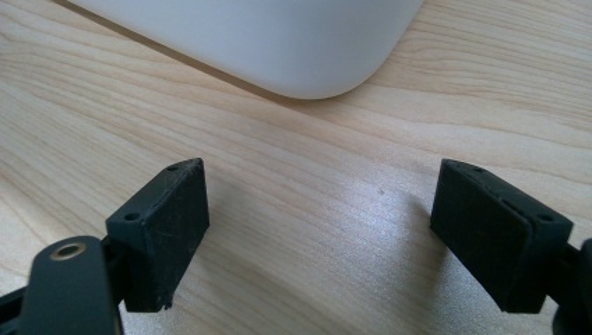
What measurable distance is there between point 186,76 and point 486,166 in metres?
0.13

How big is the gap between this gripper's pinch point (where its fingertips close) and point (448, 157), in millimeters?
51

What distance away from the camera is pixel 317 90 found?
0.11 meters

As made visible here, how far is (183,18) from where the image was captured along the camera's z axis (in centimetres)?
10.5

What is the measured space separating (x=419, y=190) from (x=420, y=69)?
60 millimetres

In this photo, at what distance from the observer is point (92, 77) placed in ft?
0.43

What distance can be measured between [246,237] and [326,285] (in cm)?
2.9

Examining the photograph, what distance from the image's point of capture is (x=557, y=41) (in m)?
0.14

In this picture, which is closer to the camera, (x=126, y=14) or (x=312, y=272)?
(x=312, y=272)

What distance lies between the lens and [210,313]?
89mm

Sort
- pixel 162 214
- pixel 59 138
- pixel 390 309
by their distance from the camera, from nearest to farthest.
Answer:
pixel 162 214 < pixel 390 309 < pixel 59 138

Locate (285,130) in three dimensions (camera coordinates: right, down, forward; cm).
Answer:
(-0.4, -1.5, 11.9)

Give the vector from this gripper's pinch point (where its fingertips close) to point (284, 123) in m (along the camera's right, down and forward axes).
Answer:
(-0.013, -0.026, 0.008)

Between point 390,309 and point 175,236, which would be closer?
point 175,236

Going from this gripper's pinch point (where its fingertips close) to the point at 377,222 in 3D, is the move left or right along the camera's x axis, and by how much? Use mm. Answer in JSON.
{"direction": "right", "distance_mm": 19}

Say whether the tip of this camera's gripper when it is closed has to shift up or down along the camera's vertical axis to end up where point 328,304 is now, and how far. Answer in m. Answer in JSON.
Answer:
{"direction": "down", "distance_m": 0.033}

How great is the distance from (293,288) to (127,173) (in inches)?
2.82

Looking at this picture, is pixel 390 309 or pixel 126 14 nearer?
pixel 390 309

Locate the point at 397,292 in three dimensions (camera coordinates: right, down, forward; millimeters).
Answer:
(31, 38, 92)

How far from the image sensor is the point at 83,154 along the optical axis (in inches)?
4.46

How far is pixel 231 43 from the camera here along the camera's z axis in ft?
0.34

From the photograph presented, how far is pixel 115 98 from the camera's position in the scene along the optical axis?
0.13 metres

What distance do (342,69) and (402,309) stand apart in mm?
79

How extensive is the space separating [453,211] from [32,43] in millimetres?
188

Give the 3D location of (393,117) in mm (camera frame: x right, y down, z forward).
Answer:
(40, -20, 122)

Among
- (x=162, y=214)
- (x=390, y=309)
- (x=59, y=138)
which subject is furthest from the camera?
(x=59, y=138)

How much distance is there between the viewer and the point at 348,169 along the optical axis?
4.37 inches
